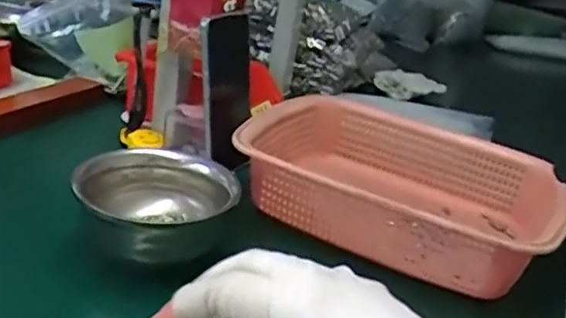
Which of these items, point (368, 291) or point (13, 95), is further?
point (13, 95)

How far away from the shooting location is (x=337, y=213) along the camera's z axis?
0.518 metres

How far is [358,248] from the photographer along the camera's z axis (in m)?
0.526

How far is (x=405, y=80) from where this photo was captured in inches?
40.81

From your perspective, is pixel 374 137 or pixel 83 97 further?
pixel 83 97

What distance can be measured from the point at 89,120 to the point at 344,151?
1.071 ft

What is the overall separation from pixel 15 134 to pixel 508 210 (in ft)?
1.910

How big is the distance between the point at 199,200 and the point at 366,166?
249 mm

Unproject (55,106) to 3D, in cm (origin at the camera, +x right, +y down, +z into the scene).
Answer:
(-28.5, -6.6, 77.3)

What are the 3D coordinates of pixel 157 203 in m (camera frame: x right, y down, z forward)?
(-0.105, 0.037, 0.515)

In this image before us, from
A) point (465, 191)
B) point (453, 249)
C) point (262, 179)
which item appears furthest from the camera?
point (465, 191)

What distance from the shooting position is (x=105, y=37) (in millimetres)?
832

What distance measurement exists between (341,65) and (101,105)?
1.161 ft

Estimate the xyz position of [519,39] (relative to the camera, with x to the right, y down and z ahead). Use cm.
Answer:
(72.1, -36.7, 188.7)

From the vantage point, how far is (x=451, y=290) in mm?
512

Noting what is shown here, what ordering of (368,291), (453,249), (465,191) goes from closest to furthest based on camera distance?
(368,291) < (453,249) < (465,191)

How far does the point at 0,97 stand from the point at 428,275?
21.15 inches

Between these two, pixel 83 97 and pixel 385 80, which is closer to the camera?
pixel 83 97

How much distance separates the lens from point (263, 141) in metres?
0.616

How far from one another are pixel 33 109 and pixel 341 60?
433 mm

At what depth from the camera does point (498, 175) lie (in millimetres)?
637

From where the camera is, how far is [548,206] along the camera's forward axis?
0.575 metres

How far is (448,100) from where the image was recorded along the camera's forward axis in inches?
57.71
